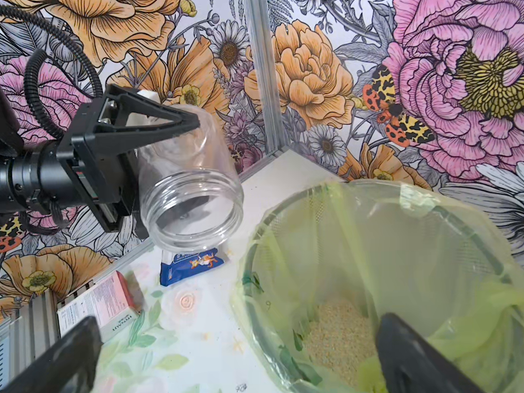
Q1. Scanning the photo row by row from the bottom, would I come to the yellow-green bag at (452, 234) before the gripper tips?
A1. No

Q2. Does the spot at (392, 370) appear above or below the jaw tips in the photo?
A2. Below

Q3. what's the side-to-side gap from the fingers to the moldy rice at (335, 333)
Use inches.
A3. 5.8 inches right

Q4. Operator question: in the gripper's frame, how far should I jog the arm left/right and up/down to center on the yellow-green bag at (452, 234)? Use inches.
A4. 8.4 inches right and 3.7 inches down

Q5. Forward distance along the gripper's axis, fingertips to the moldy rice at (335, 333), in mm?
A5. Around 218 millimeters

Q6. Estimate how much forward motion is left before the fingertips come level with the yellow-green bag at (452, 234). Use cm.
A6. Around 16.2 centimeters

